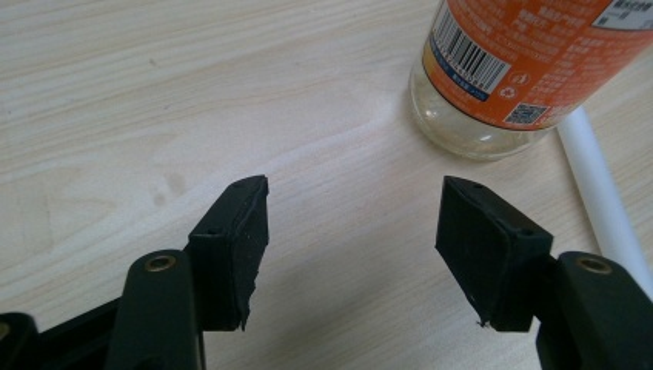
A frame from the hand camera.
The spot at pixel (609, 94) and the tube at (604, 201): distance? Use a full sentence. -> The direct distance between the spot at pixel (609, 94) and the tube at (604, 201) works out to 6.9cm.
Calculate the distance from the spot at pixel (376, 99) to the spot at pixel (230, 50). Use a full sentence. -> The spot at pixel (376, 99) and the spot at pixel (230, 50) sit about 7.8cm from each other.
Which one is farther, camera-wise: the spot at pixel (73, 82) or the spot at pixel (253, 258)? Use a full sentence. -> Looking at the spot at pixel (73, 82) and the spot at pixel (253, 258), the one further back is the spot at pixel (73, 82).
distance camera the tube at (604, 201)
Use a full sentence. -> Measured from the camera, the tube at (604, 201) is 13.6cm away.
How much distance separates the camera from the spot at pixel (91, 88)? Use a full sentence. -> From where the picture was taken, the spot at pixel (91, 88) is about 15.5cm away.
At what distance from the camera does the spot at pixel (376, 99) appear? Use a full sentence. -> Along the camera's viewing axis, the spot at pixel (376, 99) is 16.0cm out.
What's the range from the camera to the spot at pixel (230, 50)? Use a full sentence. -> The distance from the camera to the spot at pixel (230, 50) is 16.8cm.
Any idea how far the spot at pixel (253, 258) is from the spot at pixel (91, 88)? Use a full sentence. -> The vector from the spot at pixel (253, 258) to the spot at pixel (91, 88) has a length of 13.2cm.
